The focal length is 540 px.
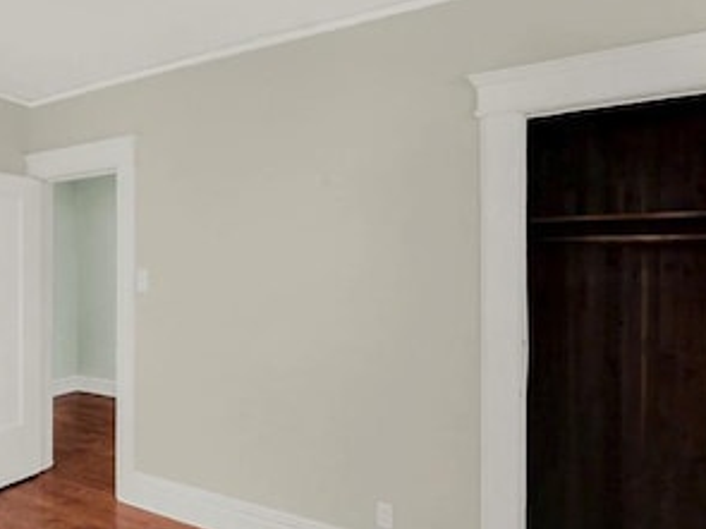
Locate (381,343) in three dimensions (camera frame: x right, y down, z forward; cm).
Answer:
(8, 35, 247)

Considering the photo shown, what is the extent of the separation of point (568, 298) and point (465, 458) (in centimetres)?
91

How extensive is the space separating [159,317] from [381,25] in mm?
1880

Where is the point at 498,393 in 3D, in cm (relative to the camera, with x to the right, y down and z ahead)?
(52, 51, 226)

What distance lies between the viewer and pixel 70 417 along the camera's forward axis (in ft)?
14.9

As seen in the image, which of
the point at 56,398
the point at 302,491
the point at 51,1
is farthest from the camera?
the point at 56,398

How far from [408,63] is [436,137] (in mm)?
364

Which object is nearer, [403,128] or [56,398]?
[403,128]

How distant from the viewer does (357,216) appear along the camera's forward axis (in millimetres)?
2509

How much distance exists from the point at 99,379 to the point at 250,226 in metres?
3.86

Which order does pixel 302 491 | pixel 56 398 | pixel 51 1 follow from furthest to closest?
1. pixel 56 398
2. pixel 302 491
3. pixel 51 1

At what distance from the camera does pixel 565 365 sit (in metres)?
2.74

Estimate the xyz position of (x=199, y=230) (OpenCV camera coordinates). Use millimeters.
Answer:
(-870, -181, 2810)

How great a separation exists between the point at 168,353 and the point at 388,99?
175 cm

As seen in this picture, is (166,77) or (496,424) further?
(166,77)

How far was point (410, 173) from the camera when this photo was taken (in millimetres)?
2428

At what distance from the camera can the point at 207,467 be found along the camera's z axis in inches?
109

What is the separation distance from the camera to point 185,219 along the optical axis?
284 centimetres

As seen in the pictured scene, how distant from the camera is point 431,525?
2.36m

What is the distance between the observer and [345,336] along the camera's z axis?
2527mm

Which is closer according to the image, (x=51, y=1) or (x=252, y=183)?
(x=51, y=1)

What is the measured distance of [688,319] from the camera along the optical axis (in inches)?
102

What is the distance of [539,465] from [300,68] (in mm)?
2205
